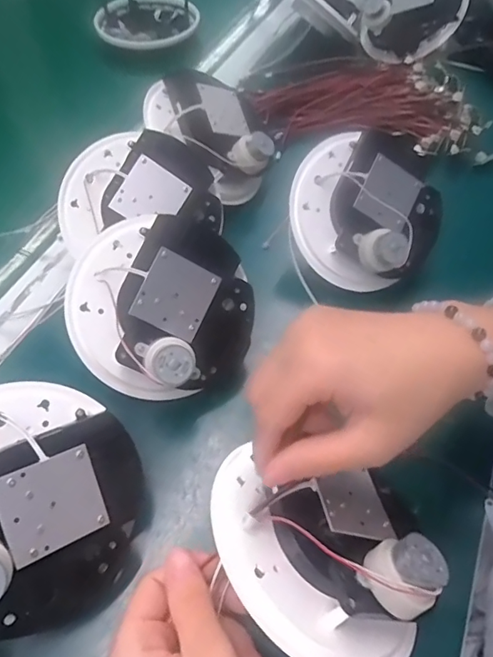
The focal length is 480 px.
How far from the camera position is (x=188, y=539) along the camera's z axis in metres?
0.296

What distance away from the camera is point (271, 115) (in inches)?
20.61

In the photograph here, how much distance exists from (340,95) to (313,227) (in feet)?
0.734

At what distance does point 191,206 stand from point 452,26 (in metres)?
0.409

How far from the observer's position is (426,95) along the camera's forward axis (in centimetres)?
51.3

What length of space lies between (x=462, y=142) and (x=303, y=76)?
19.1cm

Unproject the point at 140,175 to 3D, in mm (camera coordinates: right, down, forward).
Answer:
(-79, -114, 360)

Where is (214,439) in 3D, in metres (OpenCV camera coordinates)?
(-0.022, 0.076, 0.331)

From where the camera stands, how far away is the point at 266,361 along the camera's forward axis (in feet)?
0.781

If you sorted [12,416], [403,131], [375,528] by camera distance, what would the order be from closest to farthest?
1. [375,528]
2. [12,416]
3. [403,131]

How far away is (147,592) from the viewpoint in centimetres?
22.5

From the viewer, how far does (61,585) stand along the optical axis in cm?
25.6

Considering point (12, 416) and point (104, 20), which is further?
point (104, 20)

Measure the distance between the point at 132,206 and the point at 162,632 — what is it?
0.273 m

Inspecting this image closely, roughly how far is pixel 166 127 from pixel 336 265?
0.188 meters

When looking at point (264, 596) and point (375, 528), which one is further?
point (375, 528)

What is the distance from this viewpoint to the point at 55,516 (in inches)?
9.63

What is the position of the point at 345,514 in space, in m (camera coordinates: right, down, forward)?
(0.049, 0.091, 0.237)

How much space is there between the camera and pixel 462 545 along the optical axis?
0.292m

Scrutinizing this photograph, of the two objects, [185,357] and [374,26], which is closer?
[185,357]

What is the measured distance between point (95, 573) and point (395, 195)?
0.325 meters

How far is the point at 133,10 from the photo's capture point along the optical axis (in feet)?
2.145

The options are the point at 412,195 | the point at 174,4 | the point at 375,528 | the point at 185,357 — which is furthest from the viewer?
the point at 174,4
